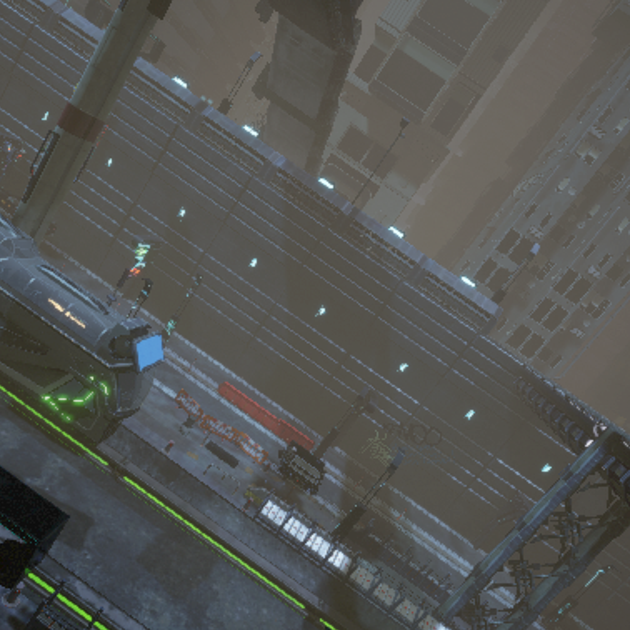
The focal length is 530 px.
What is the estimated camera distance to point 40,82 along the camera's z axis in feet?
120

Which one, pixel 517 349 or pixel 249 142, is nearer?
pixel 249 142

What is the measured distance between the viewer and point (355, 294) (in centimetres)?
3591

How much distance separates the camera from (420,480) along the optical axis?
37.0 metres

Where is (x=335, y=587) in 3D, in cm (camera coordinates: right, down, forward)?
(86, 1202, 2265)

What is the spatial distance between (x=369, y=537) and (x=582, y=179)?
36.1 metres

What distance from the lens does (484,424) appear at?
36167 mm

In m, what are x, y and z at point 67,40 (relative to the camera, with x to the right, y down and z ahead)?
(-16.87, -18.37, 36.51)

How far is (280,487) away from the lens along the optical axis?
26922 millimetres

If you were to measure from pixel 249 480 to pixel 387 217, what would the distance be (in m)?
35.3

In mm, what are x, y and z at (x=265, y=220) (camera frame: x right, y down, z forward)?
(-3426, -6133, 36037)

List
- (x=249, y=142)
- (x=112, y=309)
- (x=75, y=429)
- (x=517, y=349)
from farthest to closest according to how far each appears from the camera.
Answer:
(x=517, y=349) → (x=249, y=142) → (x=112, y=309) → (x=75, y=429)

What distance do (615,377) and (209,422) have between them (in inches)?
2173

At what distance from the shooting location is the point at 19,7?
36.6 meters

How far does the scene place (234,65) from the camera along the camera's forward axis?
6909 cm

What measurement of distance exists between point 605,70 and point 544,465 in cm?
4097

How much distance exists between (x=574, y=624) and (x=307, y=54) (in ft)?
134

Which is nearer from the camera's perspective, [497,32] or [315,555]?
[315,555]

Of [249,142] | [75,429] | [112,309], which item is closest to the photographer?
[75,429]

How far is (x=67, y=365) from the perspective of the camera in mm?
19806

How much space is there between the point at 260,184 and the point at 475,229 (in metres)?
36.2

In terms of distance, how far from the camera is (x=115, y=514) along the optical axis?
1937 centimetres

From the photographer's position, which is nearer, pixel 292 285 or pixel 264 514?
pixel 264 514
